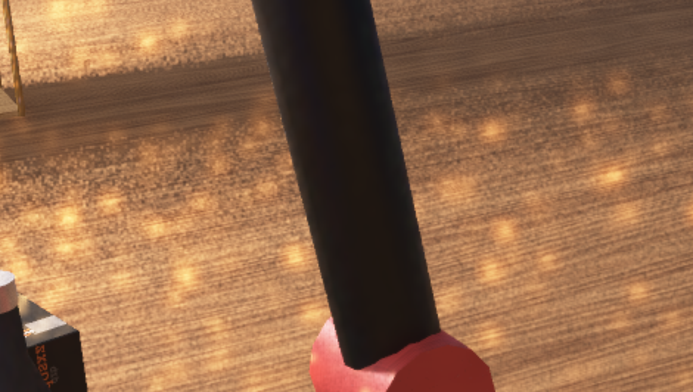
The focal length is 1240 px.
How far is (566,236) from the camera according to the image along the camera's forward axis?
141.0cm

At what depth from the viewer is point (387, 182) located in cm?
59.8

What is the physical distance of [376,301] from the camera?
0.617m

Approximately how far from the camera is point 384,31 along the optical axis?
260.3 cm

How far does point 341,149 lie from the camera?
58.5 centimetres

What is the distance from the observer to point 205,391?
43.26 inches

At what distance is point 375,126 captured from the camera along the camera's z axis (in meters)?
0.587
